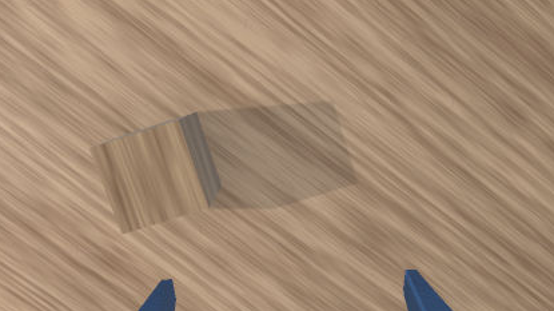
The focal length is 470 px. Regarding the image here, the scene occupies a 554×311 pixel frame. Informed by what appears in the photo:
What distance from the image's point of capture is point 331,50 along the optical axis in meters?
0.298

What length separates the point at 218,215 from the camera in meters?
0.318

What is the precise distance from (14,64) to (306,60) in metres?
0.185

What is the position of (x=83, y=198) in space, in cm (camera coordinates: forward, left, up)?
(31.9, 12.8, -2.8)

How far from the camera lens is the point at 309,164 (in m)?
0.311

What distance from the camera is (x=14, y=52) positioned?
303 mm

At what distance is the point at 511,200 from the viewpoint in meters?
0.312

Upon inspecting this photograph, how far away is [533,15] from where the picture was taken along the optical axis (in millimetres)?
291

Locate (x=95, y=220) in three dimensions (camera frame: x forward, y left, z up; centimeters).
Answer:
(32.1, 12.0, -4.3)

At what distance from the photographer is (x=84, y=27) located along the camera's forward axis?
0.982 ft

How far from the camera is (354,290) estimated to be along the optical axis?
325 millimetres

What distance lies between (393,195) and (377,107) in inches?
2.35
